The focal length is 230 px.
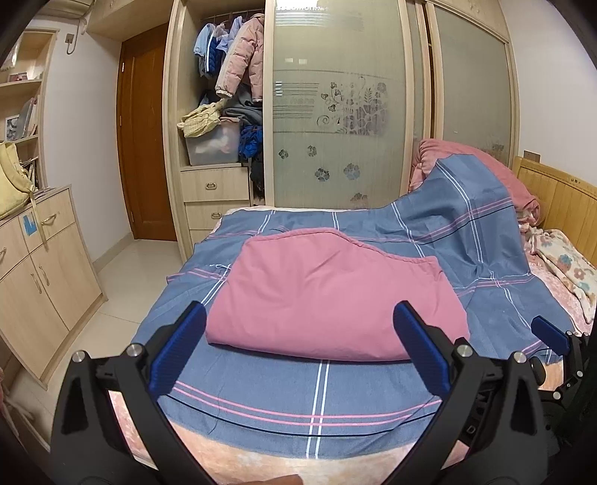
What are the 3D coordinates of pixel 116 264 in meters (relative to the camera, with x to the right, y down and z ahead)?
(-1.513, 0.228, 1.464)

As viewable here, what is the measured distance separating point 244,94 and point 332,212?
0.858 metres

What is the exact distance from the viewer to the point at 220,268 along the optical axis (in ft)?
1.974

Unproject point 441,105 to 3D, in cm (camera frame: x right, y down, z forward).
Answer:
(82.5, -76.2, 97.0)

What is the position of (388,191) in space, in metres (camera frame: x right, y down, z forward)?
(0.515, -0.263, 1.216)

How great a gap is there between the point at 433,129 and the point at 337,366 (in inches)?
52.69

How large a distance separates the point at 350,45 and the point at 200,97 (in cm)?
105.0

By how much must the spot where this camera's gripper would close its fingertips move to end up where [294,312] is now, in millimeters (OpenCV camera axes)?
(-6, 97, 259)

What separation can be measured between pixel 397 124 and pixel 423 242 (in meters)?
0.679

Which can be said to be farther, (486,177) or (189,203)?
(189,203)

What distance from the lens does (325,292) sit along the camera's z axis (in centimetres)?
41.8

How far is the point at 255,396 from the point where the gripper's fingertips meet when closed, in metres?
0.279

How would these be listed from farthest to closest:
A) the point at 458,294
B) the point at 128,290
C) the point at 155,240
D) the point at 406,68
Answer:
the point at 155,240 → the point at 128,290 → the point at 406,68 → the point at 458,294

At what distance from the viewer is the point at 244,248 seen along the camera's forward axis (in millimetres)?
541

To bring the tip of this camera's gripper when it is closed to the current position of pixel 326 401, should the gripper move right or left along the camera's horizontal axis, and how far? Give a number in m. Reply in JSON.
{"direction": "right", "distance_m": 0.044}

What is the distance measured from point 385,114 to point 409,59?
398mm

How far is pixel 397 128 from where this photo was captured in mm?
1060

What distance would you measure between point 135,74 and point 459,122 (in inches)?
97.80

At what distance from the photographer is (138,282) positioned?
1.304m

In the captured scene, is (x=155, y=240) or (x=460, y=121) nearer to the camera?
(x=460, y=121)

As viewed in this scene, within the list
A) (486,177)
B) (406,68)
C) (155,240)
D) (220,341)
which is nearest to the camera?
(220,341)

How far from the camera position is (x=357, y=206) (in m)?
1.253

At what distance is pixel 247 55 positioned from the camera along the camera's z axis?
943 mm

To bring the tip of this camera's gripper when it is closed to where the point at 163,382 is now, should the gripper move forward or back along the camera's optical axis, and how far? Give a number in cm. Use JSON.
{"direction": "back", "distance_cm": 6.9}

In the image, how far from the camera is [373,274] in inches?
18.53

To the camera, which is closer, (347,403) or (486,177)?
(347,403)

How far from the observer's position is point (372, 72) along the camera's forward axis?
0.922 meters
